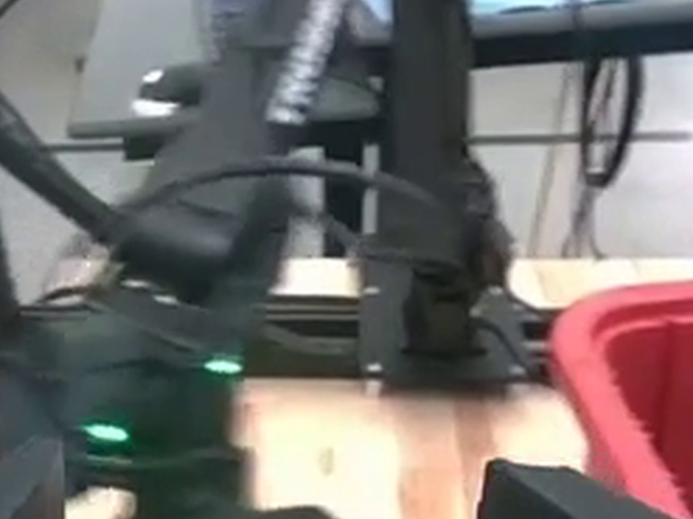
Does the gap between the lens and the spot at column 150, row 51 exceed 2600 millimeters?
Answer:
no
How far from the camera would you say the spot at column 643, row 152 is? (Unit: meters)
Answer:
3.039
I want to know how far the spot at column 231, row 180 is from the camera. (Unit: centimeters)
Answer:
40.8
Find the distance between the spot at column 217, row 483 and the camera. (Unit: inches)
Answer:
16.6
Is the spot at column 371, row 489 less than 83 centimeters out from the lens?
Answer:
yes
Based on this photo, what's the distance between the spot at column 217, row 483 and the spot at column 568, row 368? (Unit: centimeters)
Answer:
16.9
